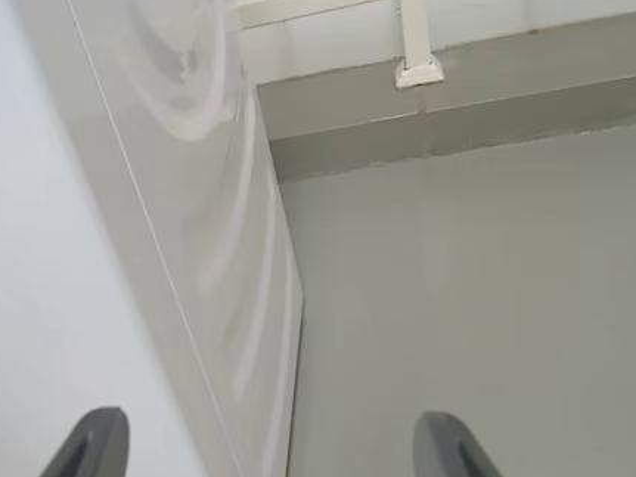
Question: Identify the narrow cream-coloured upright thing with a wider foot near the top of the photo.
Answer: It looks like a post, probably part of a railing.

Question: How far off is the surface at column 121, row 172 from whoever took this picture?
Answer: 35.2 cm

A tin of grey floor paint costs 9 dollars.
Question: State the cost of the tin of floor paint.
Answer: 9 dollars

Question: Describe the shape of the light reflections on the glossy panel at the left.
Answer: The reflections are curved, wavy bands.

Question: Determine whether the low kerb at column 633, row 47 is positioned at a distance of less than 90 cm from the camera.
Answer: nope

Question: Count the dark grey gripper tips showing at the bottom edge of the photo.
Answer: Two tips

